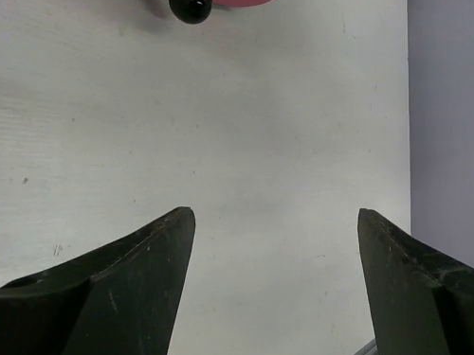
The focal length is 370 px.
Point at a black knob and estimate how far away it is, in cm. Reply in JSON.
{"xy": [191, 0], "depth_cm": 25.4}
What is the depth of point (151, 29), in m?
0.275
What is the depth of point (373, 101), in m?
0.597
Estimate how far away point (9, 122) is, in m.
0.202
